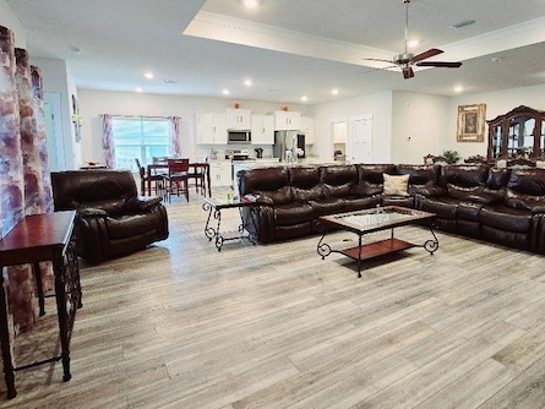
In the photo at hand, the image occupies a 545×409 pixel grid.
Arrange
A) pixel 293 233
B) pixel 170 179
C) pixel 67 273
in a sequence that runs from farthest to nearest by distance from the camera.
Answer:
pixel 170 179
pixel 293 233
pixel 67 273

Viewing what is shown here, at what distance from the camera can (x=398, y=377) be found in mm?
1912

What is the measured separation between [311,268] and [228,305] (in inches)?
42.2

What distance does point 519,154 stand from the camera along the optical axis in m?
7.17

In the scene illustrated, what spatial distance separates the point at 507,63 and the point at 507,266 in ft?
12.6

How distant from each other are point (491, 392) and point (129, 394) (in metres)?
1.99

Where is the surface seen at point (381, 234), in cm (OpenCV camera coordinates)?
(160, 42, 462)

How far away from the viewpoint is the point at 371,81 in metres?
6.84

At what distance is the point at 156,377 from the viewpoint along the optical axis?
2088 millimetres

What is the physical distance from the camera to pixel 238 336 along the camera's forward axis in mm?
2446

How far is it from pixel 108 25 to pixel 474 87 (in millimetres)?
7803

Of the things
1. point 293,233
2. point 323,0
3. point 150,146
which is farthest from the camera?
point 150,146

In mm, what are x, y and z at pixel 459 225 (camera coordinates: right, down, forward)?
(2722, 300, 4480)

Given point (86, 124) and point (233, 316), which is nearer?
point (233, 316)

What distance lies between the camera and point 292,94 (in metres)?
9.08

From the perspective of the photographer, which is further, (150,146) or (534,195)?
(150,146)

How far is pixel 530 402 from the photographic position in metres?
1.66

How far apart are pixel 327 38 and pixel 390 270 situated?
12.4ft

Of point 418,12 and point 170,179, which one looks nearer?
point 418,12

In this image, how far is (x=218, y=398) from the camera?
1885 millimetres

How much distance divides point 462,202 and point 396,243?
4.98 feet

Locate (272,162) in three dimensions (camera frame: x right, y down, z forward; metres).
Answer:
(0.06, -1.26, 9.46)

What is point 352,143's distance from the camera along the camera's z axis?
9.50m
